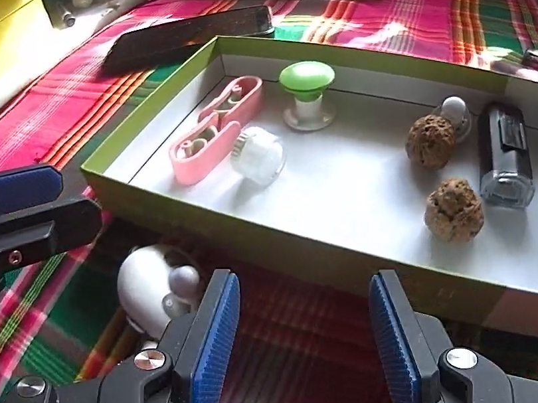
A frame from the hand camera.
If pixels are streamed from the bottom row upward, does the dark tube arrive before the phone?
a: yes b: no
a: yes

Is the dark tube the wrong answer to 'which is more to the right in this image, the dark tube or the phone?'
a: yes b: no
b: no

Which way could the green-topped knob slide in the image and risk hitting the dark tube, left or right?
a: left b: right
b: right

If the camera had to face away from the phone, which way would it rotate, left or right?
a: right b: left
a: right

If the phone is ranked as less distant from the camera than the dark tube, is that ranking wrong or correct?
a: correct b: wrong
b: wrong

If you swept your eyes up from the bottom edge of the picture, which of the phone or the dark tube would you come to first?
a: the dark tube b: the phone
a: the dark tube

